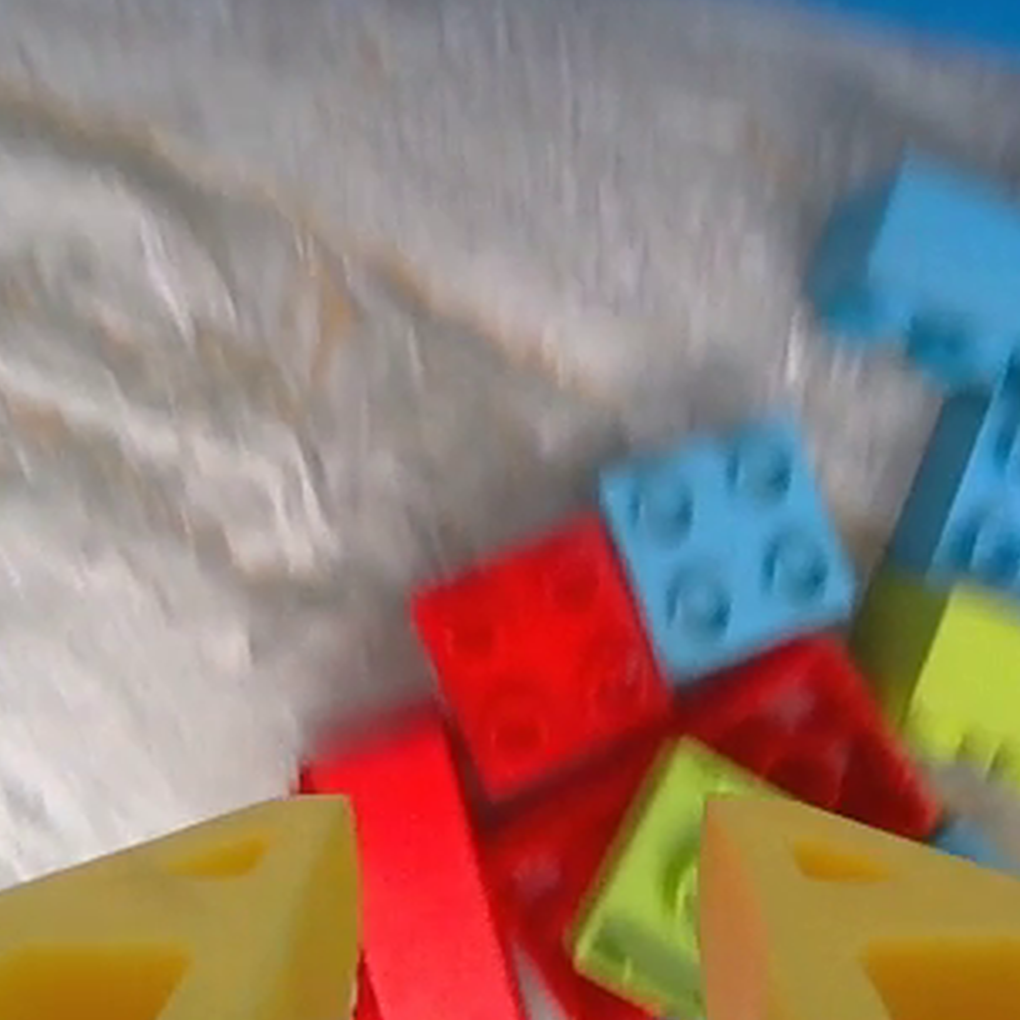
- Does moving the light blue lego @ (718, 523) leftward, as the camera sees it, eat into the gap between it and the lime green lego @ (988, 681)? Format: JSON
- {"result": "no"}
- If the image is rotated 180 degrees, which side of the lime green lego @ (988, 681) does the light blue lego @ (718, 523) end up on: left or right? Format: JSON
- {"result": "right"}
